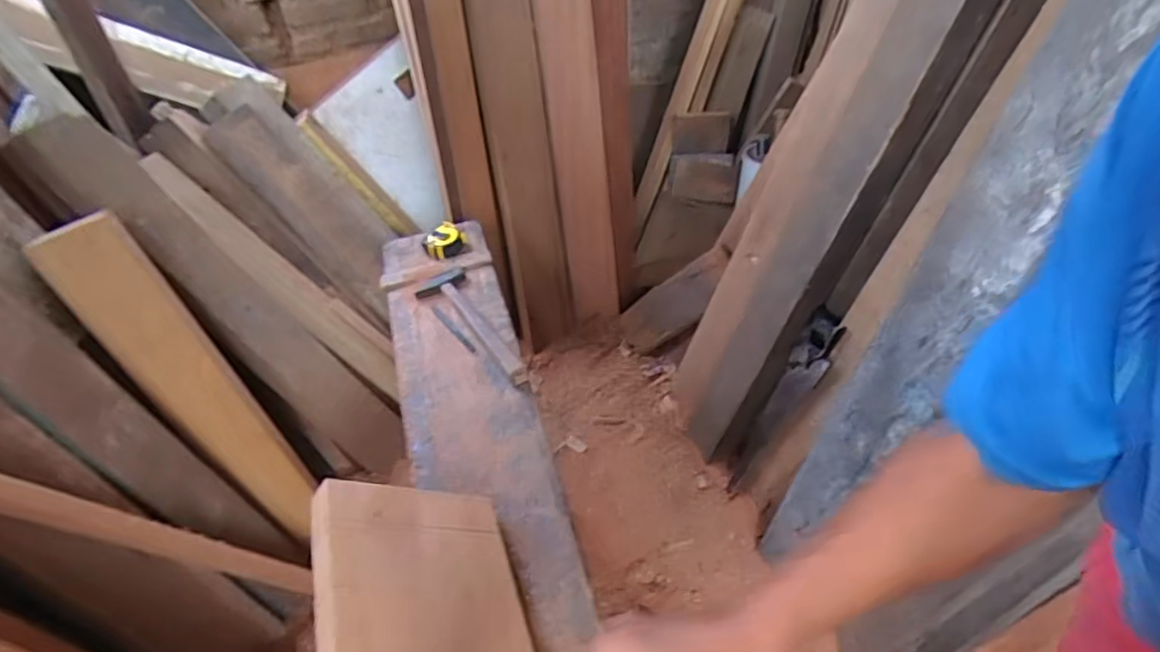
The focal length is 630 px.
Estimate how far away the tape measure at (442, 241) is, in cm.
115.9
